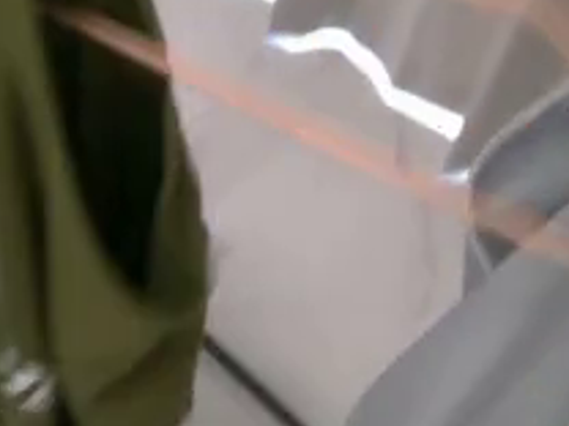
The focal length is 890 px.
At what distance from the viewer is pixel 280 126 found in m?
1.513

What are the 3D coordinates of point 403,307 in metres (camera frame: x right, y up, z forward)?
(0.174, -0.137, 1.334)

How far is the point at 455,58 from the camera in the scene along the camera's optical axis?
1479 millimetres

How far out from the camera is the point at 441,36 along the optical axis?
57.78 inches

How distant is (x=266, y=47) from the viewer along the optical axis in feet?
5.345

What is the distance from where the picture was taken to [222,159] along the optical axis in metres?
1.447

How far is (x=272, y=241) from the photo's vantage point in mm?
1362

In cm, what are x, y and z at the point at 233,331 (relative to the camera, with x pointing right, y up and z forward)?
(-7.3, -16.5, 125.6)

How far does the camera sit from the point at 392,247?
140.0 centimetres

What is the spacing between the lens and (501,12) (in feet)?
4.484

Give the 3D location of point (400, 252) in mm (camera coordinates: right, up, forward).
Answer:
(178, -59, 1394)

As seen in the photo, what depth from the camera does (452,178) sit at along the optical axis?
1.504 m
